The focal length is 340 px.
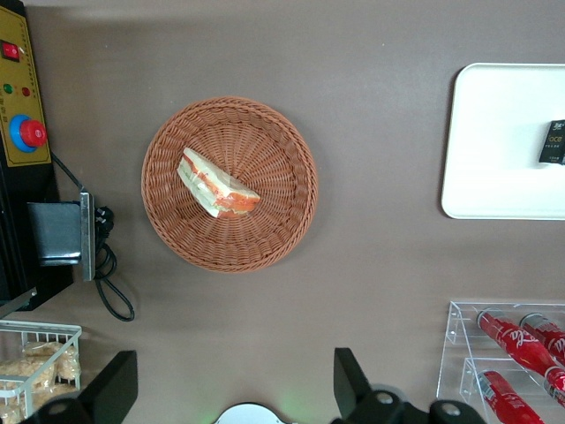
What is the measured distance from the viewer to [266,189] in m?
0.612

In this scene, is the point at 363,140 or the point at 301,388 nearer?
the point at 363,140

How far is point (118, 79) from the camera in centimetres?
58.2

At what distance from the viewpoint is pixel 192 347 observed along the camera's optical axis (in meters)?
0.691

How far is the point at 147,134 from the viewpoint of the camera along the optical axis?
23.69 inches

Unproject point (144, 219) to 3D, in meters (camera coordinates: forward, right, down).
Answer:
(0.634, -0.261, 0.005)

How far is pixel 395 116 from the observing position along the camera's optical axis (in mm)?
591

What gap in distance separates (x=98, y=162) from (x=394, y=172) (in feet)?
1.743

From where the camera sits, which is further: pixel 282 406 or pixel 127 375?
pixel 282 406

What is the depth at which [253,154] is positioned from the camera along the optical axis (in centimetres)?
59.8

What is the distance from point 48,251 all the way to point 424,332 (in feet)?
2.301

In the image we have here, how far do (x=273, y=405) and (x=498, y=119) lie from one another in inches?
27.58

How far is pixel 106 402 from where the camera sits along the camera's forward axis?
4.47 inches

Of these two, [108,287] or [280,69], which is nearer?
[280,69]

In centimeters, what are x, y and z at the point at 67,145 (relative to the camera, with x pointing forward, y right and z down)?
(60.6, -38.7, -12.7)

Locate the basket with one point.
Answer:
(160, 199)

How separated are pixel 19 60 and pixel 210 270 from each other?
1.454ft

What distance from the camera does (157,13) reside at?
22.07 inches
